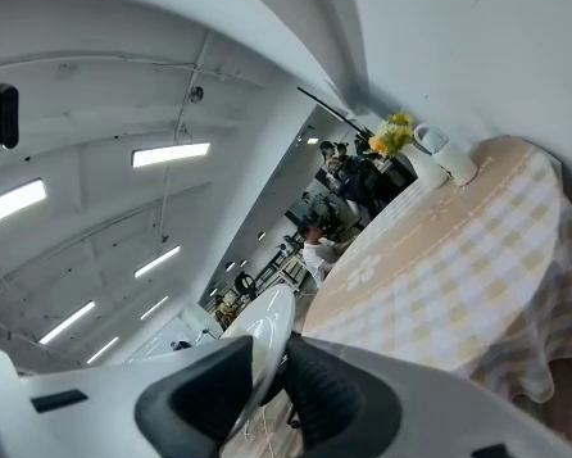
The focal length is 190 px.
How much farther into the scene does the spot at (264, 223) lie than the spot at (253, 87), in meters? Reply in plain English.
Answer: From the viewpoint, the spot at (264, 223) is farther than the spot at (253, 87) by approximately 2.11m.
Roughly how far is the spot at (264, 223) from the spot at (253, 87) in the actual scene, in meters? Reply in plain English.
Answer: Taking depth into account, the spot at (264, 223) and the spot at (253, 87) are 3.11m apart.
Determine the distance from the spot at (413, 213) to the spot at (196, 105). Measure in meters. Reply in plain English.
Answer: The distance separating the spot at (413, 213) and the spot at (196, 105) is roughly 2.81m.
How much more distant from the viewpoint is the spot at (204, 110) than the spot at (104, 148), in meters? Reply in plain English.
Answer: Behind the spot at (104, 148), at a greater camera distance, sits the spot at (204, 110), by 0.82m.
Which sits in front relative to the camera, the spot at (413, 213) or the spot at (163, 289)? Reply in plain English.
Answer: Checking the spot at (413, 213) against the spot at (163, 289), the one with less depth is the spot at (413, 213).
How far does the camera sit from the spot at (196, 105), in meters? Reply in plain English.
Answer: Relative to the camera, the spot at (196, 105) sits at a depth of 2.25m.
